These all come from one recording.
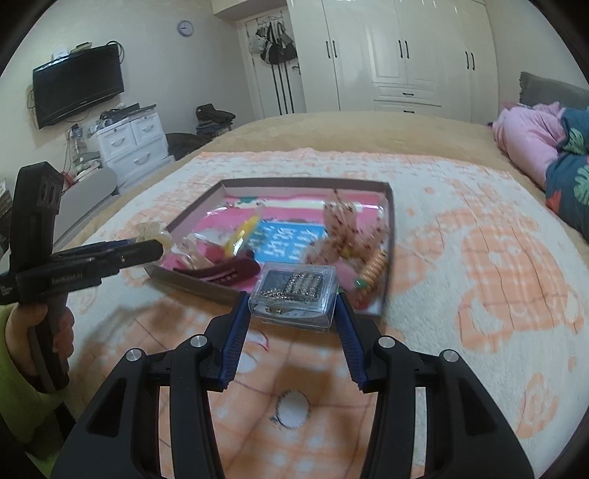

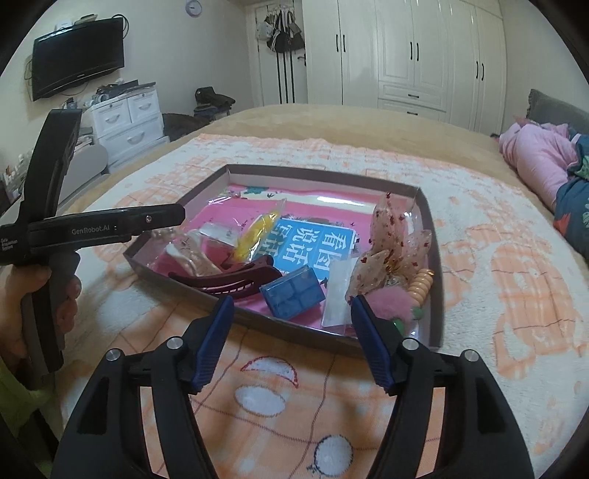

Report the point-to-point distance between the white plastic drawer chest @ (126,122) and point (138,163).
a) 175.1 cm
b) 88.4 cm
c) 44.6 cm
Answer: b
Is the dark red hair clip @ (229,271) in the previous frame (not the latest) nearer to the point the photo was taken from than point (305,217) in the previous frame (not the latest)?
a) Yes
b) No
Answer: a
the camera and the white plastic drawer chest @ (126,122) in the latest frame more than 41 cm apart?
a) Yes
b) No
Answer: a
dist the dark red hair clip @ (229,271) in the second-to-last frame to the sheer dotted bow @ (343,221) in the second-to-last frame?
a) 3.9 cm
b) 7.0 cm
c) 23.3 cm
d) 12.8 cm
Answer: d
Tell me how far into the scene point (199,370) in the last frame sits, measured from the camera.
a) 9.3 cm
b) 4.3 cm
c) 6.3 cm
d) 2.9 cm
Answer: c
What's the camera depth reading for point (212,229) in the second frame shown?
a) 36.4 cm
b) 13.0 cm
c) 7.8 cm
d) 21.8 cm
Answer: d
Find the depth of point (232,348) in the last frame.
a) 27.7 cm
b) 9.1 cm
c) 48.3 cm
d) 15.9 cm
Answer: d
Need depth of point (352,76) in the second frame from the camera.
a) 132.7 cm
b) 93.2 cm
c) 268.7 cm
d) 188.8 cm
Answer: d
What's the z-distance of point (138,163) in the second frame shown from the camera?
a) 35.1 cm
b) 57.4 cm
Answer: b
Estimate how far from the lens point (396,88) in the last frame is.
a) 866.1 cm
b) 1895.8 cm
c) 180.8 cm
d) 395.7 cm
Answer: c
